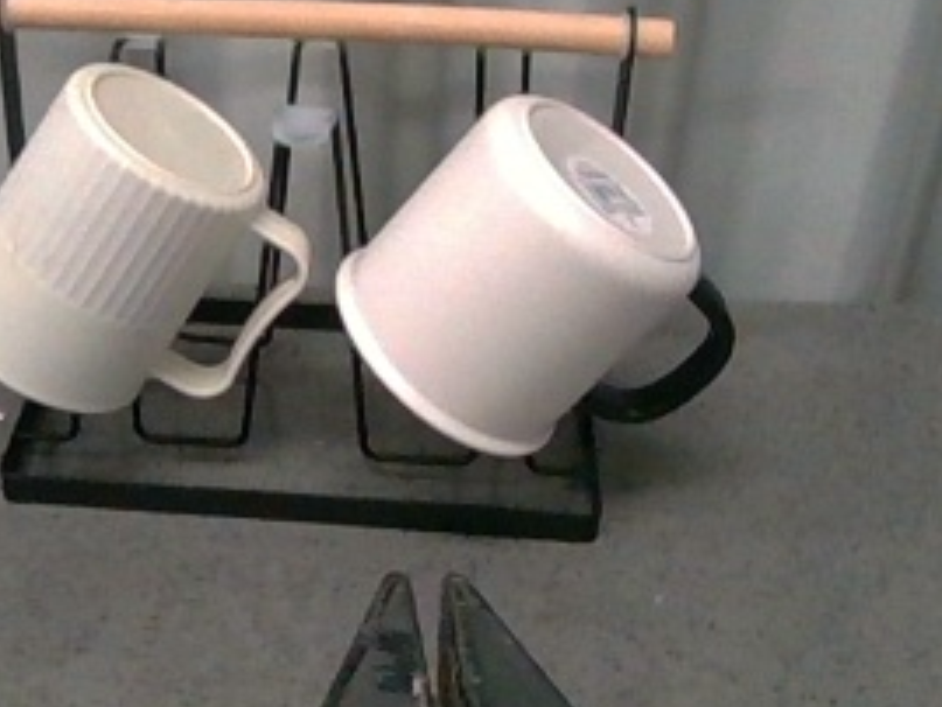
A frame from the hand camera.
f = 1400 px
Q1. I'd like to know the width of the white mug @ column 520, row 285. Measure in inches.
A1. around 4.4 inches

